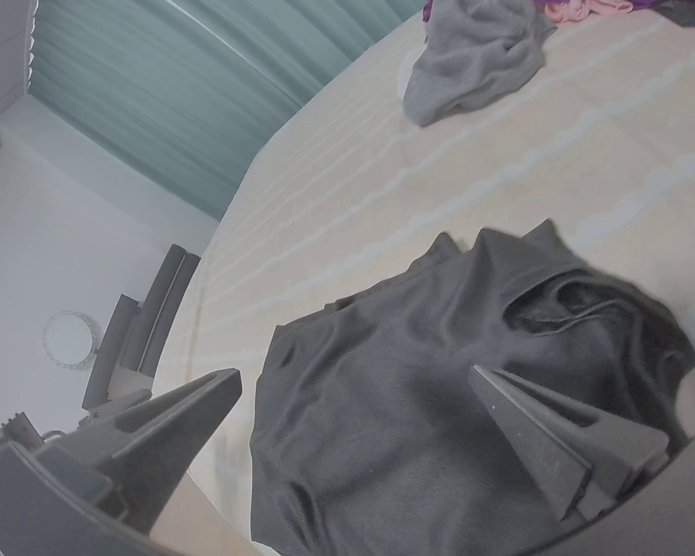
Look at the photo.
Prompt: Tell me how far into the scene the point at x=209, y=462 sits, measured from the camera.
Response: roughly 280mm

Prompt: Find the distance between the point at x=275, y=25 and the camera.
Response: roughly 897mm

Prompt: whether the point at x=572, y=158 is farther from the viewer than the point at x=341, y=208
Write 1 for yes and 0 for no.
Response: 0

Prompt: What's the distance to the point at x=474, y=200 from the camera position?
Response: roughly 177mm

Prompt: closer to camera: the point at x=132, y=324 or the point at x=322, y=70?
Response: the point at x=322, y=70

